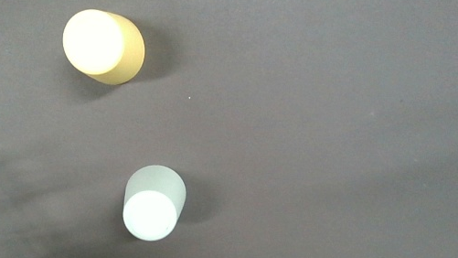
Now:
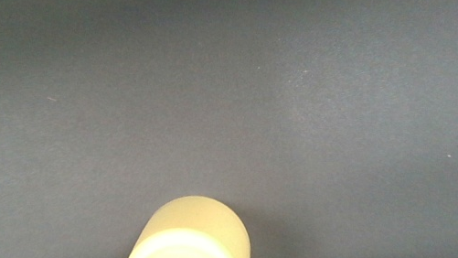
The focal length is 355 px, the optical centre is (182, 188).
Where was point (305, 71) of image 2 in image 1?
out of view
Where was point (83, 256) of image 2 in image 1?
[40, 54]
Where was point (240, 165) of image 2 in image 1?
out of view
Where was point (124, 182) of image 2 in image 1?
[62, 3]
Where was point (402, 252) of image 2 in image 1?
[231, 46]
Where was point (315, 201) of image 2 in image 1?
[180, 14]
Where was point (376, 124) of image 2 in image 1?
out of view
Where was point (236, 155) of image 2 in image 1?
out of view
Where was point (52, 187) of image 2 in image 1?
[14, 7]
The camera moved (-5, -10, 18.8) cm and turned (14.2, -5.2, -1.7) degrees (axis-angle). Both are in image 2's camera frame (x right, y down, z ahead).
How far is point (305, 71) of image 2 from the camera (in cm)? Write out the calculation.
Match in image 1: out of view, so can't triangulate
Estimated depth ≈ 23.4 cm
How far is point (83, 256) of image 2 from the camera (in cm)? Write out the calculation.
Match in image 1: (40, 54)
Lens distortion: small
Without the rotation = (40, 54) rotated by (-14.2, 5.2, 1.7) degrees = (86, 147)
Disparity in y = 147 - 256 = -109 px
Pixels from centre = 147 - 188 = -41 px
Depth = (focal length · move down - pixels from centre · move ahead) / disparity = (355 · (-10) - (-41) · 18.8) / (-109) = (-3550 - (-770.8)) / (-109) = -2779.2 / (-109) = 25.5 cm
